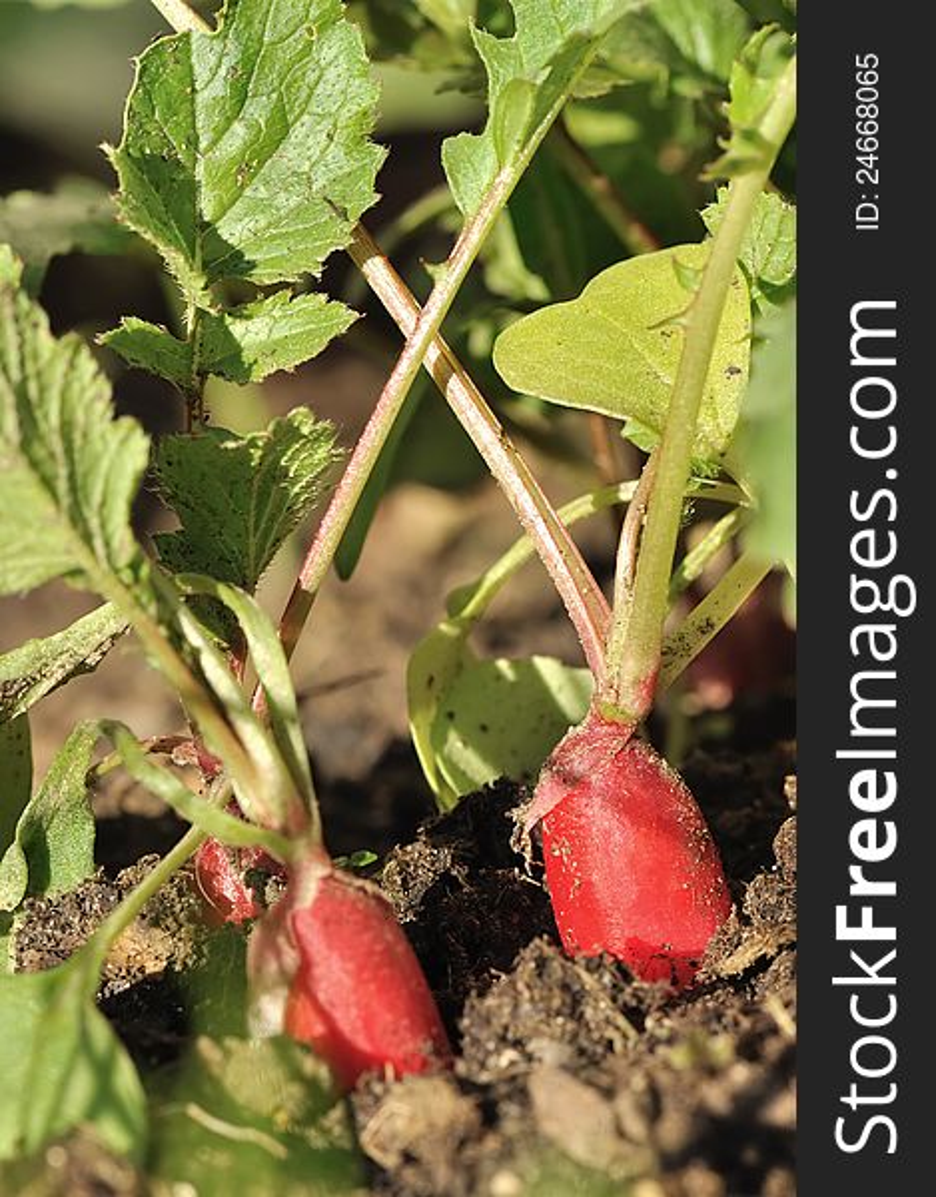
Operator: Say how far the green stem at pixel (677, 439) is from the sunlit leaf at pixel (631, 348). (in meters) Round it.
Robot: Approx. 0.03 m.
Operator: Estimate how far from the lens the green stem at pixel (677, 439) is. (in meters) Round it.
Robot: Approx. 0.32 m.
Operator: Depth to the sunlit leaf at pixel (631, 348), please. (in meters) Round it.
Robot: Approx. 0.35 m.
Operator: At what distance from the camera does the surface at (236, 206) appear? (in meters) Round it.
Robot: Approx. 0.36 m.
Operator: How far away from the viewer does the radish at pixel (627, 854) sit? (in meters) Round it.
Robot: Approx. 0.34 m.
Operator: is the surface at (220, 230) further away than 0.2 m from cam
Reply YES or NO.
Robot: YES.
